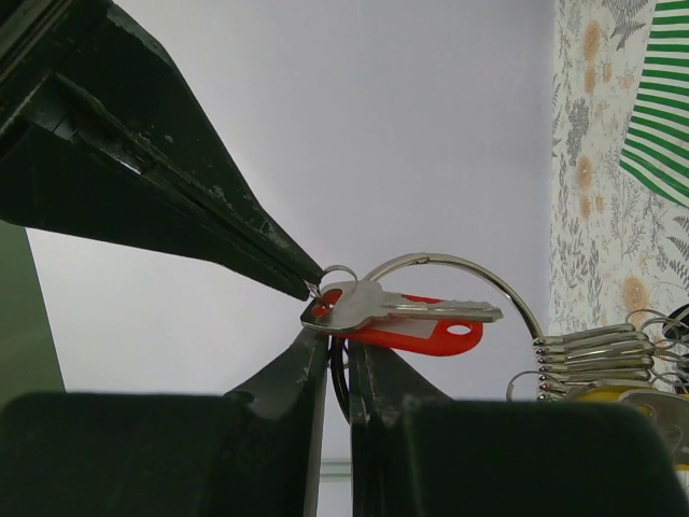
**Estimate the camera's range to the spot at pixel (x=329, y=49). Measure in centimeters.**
63.0 cm from the camera.

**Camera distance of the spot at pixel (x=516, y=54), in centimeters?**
About 61.0 cm.

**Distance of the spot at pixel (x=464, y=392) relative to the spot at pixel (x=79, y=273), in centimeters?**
~74.8 cm

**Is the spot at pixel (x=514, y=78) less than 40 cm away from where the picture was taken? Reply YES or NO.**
NO

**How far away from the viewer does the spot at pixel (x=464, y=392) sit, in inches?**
30.3 in from the camera.

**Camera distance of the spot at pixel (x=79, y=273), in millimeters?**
Approximately 770 mm.

